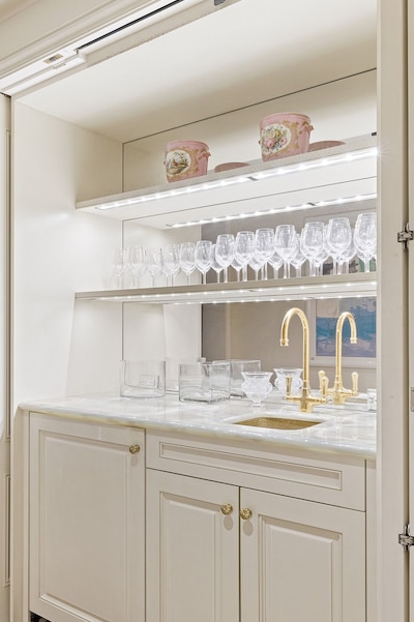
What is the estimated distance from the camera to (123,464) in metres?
2.03

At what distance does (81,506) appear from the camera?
2.16 meters

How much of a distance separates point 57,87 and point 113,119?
1.24ft

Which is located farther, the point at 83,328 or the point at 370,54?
the point at 83,328

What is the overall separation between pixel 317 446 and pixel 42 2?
1.79 metres

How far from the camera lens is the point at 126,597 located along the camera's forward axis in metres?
2.00

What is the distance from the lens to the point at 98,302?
2.77m

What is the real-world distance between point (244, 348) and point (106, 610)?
1.11 metres

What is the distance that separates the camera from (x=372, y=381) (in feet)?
7.02

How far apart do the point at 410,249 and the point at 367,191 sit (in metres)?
0.86

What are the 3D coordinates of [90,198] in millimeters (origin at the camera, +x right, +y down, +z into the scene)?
(-538, -518, 2761)

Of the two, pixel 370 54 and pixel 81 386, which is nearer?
pixel 370 54

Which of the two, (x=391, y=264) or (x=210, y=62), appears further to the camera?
(x=210, y=62)

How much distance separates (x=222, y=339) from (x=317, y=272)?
531mm

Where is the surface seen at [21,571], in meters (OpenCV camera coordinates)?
(-0.75, 1.06, 2.37)

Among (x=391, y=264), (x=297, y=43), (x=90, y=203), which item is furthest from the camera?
(x=90, y=203)

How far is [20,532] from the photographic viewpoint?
2377 millimetres

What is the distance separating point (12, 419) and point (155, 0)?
1.60m

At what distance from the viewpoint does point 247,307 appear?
2483 mm

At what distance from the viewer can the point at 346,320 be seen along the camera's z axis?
2.19 m

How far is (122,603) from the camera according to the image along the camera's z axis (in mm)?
2012

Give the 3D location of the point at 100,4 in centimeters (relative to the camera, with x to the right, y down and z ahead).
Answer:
(-34, -99, 196)

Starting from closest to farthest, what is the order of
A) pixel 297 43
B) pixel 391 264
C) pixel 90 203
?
pixel 391 264
pixel 297 43
pixel 90 203
